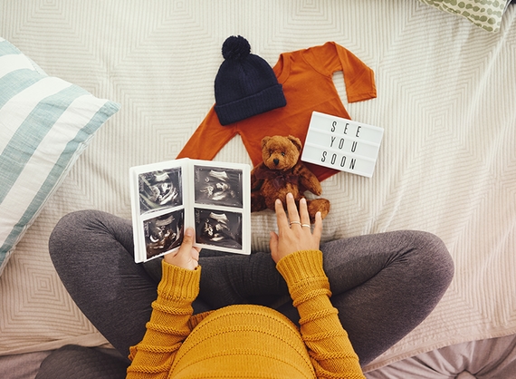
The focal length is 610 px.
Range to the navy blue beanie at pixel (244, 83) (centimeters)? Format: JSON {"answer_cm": 141.3}
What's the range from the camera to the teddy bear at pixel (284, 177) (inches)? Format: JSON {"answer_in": 54.0}
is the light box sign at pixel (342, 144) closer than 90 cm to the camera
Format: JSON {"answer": false}
